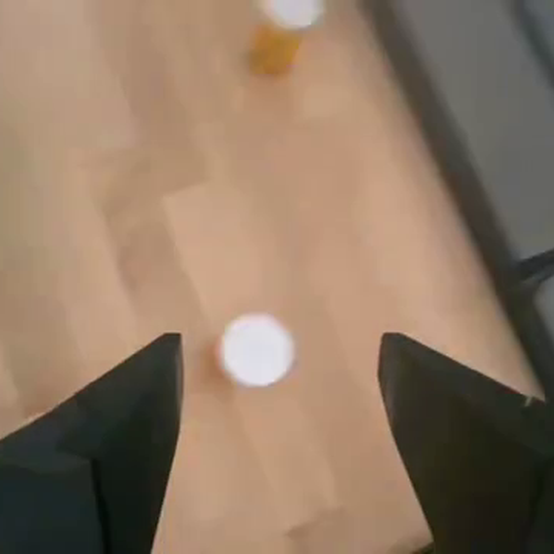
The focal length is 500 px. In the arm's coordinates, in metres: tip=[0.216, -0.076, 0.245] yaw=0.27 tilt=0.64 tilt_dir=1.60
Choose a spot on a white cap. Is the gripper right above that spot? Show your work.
White cap: at (257, 350)
Where the gripper would land: (174, 397)
Gap right in the image ≈ 0.045 m
Gap up in the image ≈ 0.026 m
Image right, in the arm's axes = (cos(yaw), sin(yaw)) = (cos(0.27), sin(0.27)) = (0.964, 0.267)
Image up, in the arm's axes = (-sin(yaw), cos(yaw)) = (-0.267, 0.964)
Move = gap right × image right + gap up × image up = 0.045 × (0.964, 0.267) + 0.026 × (-0.267, 0.964) = (0.036, 0.037) m
Target = tip + move = (0.216, -0.076) + (0.036, 0.037) = (0.252, -0.039) m
Distance to move = √(0.036² + 0.037²) = 0.052 m
Lined up (within 0.02 m)? 0.052 ≥ 0.02, so no
